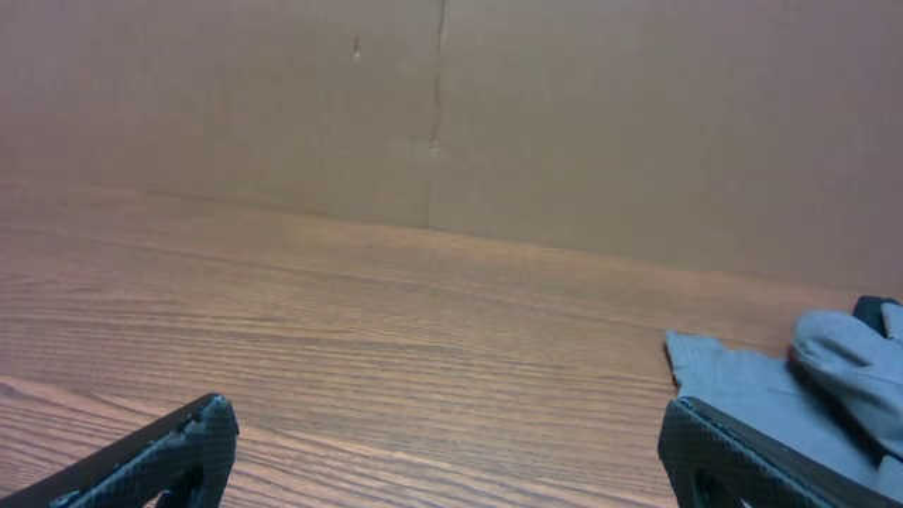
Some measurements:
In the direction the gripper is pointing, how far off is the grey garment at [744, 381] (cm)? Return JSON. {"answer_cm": 23.9}
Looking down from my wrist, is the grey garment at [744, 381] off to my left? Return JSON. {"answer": false}
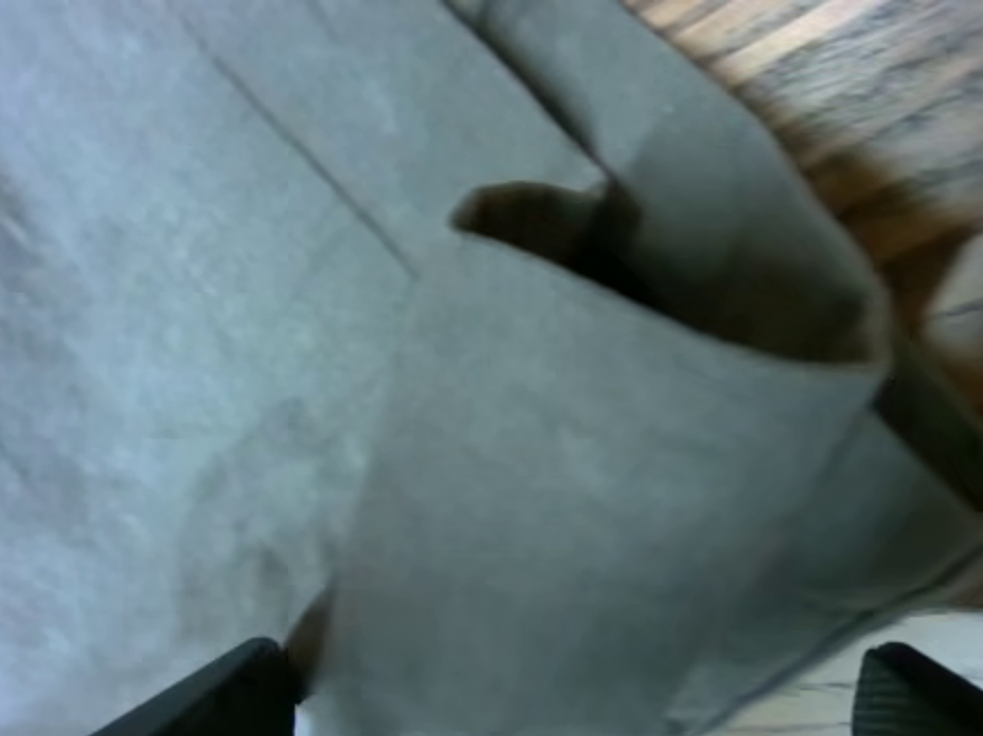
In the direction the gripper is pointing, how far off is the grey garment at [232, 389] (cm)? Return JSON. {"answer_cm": 5.8}
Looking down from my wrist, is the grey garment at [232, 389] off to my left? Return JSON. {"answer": true}
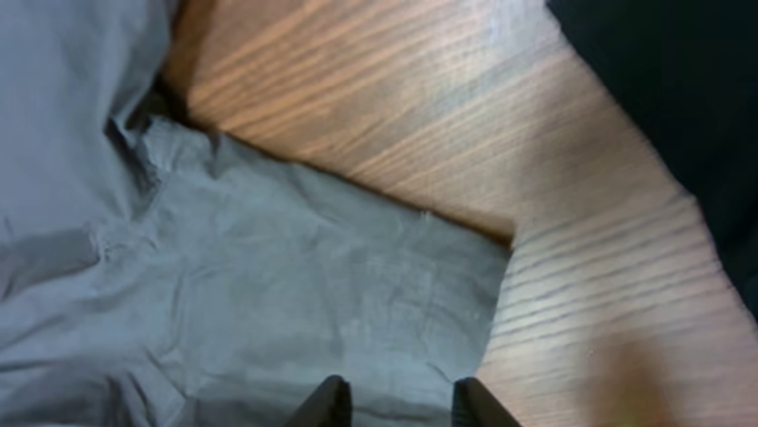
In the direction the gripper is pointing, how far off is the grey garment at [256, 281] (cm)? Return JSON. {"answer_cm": 21.3}
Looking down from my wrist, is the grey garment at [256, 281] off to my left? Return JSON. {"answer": true}
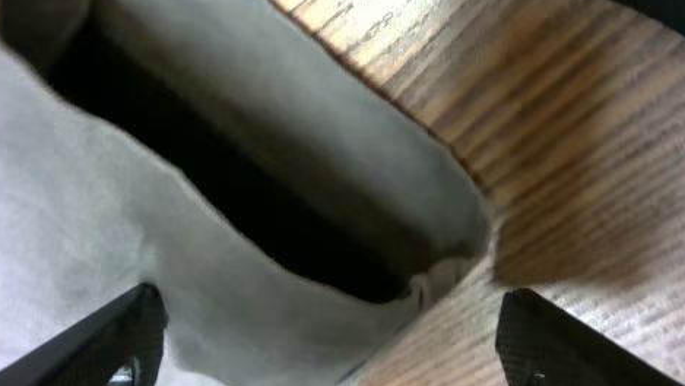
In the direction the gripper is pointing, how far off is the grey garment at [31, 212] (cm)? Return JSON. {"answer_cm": 1.9}
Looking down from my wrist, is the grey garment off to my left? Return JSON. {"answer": true}
